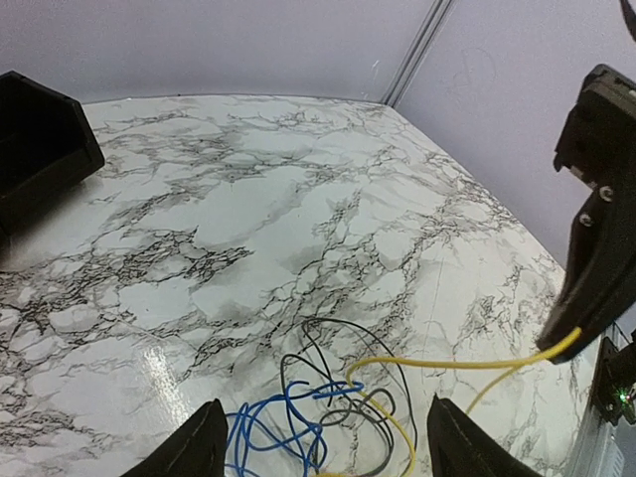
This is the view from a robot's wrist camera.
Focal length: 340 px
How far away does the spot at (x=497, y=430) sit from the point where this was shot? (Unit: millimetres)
Its depth is about 256 mm.
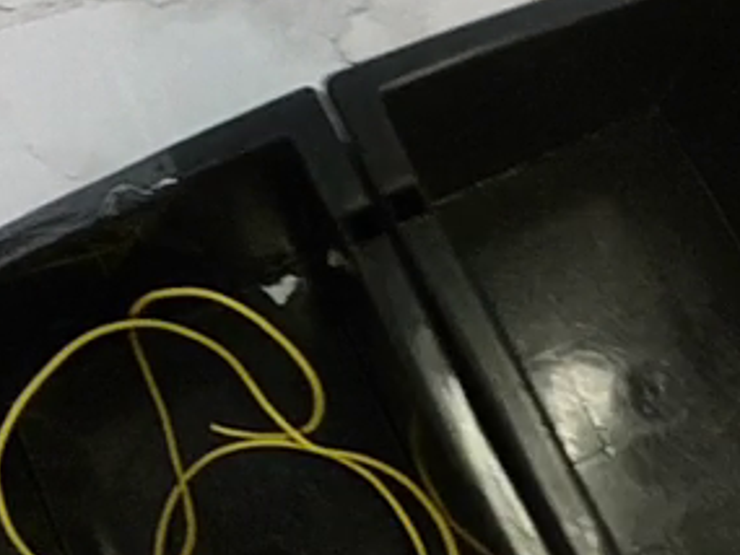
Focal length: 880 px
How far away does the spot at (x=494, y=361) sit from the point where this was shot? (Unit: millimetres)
Its depth is about 166 mm.
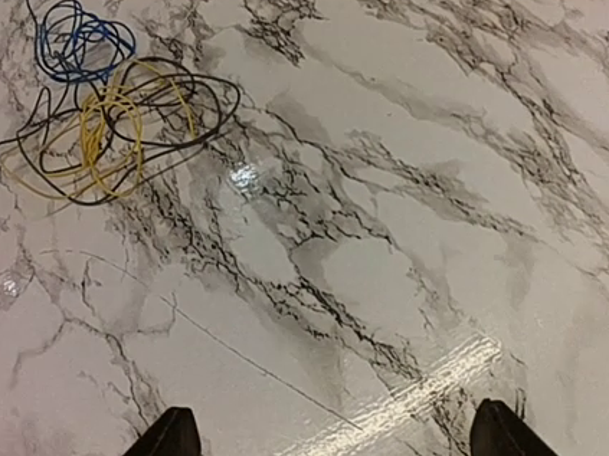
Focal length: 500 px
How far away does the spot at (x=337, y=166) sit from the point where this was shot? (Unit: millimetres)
Its depth is about 294 mm.
